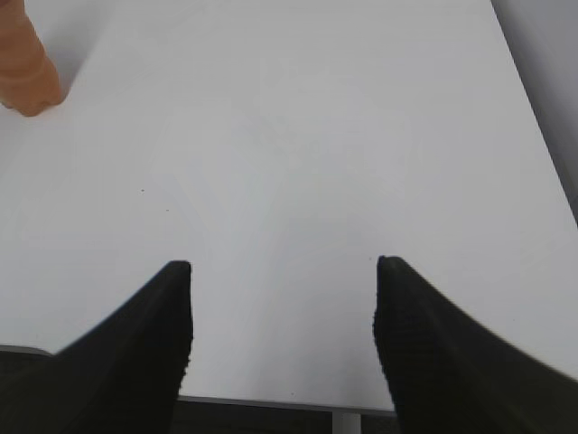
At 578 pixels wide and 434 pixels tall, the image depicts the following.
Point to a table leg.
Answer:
[345, 421]

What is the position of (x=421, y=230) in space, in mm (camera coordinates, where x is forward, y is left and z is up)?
(389, -114, -26)

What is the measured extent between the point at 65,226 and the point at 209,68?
0.240 metres

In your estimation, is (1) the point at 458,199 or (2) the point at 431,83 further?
(2) the point at 431,83

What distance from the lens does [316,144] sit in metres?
0.445

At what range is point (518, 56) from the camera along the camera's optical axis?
1.896 ft

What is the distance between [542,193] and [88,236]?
40.8cm

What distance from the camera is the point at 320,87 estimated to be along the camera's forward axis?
0.498 m

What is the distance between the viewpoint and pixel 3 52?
1.292 feet

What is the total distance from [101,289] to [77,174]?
0.123 metres

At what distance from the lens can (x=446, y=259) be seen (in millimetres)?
373

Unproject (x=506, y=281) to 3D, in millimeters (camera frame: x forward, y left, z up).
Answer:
(363, -175, -66)

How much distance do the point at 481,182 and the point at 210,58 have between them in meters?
0.327

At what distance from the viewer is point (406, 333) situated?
96mm

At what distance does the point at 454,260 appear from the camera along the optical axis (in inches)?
14.65

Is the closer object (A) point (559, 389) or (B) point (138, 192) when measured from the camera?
(A) point (559, 389)

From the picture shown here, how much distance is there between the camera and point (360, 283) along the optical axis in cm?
35.5
